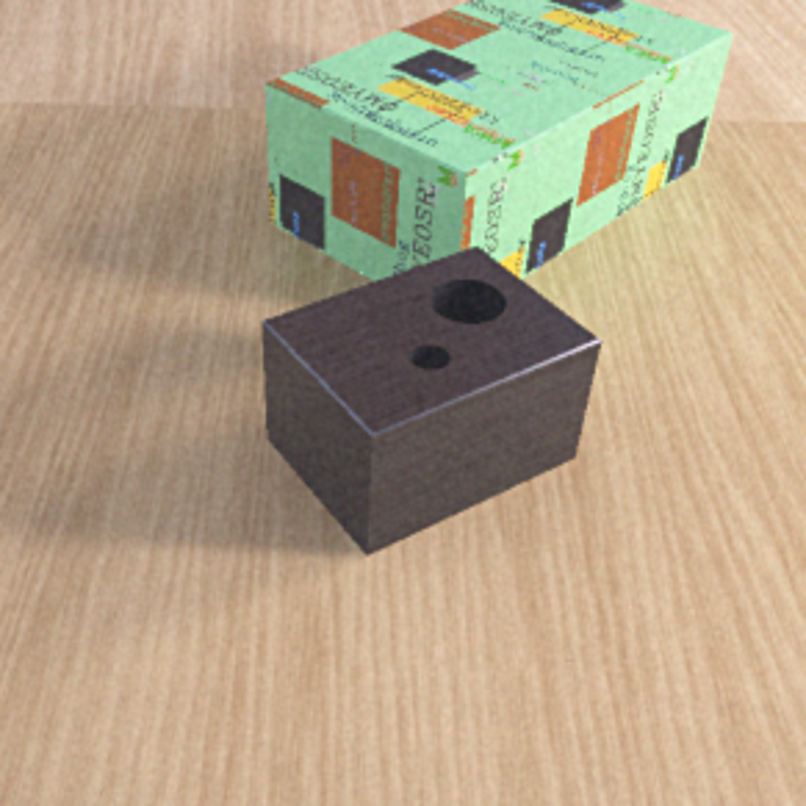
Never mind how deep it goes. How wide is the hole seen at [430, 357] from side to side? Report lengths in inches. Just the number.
0.4
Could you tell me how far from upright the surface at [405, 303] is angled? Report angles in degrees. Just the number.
90
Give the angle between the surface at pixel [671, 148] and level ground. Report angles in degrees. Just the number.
90
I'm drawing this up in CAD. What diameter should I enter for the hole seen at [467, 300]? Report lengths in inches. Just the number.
0.7
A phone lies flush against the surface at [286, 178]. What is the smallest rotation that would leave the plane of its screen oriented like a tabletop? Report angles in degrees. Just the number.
90
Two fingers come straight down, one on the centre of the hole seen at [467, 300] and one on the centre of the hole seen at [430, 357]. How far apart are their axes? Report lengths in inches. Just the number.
0.9
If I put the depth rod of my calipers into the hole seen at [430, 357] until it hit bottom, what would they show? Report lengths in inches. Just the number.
0.2
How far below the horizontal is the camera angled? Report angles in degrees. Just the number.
40
